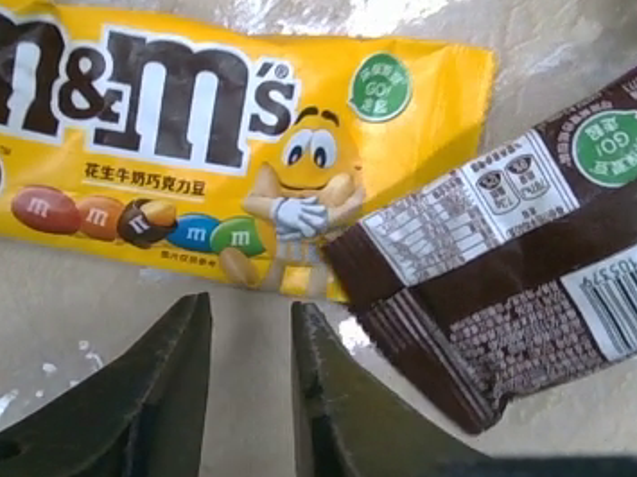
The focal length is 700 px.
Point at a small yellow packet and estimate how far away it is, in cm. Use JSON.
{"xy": [162, 142], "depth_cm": 15.4}
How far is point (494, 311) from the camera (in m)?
0.16
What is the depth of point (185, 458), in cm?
11.7
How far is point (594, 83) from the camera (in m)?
0.18
